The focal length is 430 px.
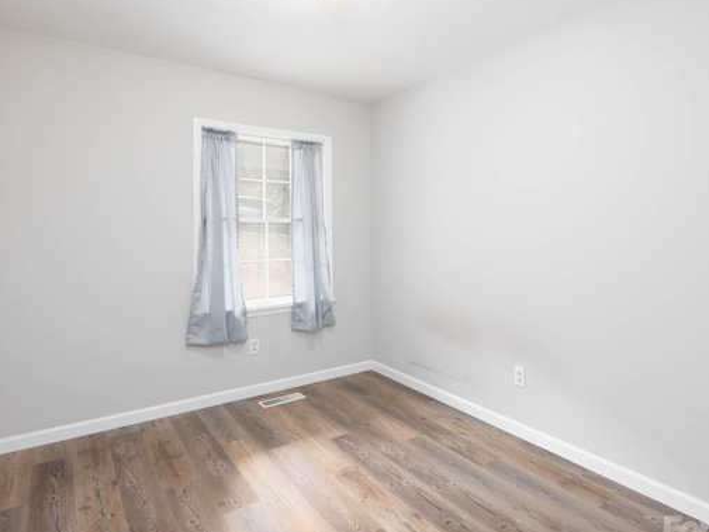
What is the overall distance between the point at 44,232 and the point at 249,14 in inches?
72.4

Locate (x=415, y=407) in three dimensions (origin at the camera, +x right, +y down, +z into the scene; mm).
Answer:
(475, 1092, 3354)

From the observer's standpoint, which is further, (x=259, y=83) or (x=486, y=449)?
(x=259, y=83)

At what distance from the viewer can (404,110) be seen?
3.71m

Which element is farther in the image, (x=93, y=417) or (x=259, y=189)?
(x=259, y=189)

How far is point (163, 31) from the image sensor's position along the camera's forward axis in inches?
103

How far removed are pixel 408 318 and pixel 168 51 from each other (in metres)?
2.72

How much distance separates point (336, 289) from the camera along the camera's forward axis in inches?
157

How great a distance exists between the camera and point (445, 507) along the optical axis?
2139mm

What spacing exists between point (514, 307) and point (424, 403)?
111 centimetres

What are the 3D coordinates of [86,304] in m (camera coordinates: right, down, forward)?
(-1.76, 0.25, 2.87)

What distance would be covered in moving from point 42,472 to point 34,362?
2.17 ft

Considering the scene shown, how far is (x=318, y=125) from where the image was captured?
3780mm

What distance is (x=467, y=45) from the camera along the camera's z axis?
9.28ft

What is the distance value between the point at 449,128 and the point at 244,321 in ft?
7.18

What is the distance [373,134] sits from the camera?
408cm

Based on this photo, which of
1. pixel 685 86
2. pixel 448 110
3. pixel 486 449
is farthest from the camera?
pixel 448 110

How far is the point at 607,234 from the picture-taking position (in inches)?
92.0

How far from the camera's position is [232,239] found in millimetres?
3347

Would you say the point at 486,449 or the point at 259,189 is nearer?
the point at 486,449

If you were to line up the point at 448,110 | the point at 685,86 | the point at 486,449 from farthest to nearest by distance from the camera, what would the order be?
the point at 448,110, the point at 486,449, the point at 685,86

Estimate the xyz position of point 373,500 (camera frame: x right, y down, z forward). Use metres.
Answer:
(0.10, 1.18, 2.20)

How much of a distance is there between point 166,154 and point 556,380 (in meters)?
3.02
